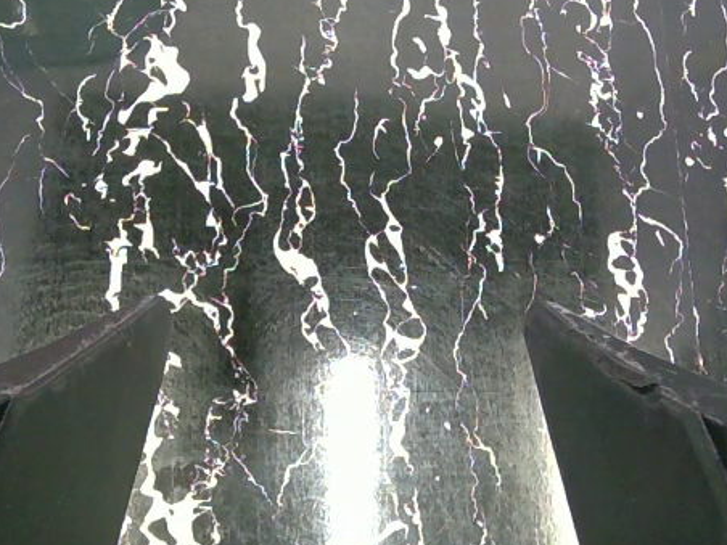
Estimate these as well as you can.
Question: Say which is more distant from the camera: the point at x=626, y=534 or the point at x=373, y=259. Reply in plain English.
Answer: The point at x=373, y=259 is the more distant one.

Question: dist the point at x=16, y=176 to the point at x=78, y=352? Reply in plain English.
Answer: They're about 28.2 cm apart.

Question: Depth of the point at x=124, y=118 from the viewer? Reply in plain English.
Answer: Roughly 35.6 cm.

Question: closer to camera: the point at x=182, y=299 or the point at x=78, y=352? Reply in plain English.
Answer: The point at x=78, y=352 sits closer.

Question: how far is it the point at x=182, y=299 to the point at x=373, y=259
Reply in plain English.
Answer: Best guess: 11.3 cm.

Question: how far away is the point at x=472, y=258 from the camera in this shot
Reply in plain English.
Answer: About 39.3 cm.

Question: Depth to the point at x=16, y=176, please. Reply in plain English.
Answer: The depth is 33.8 cm.

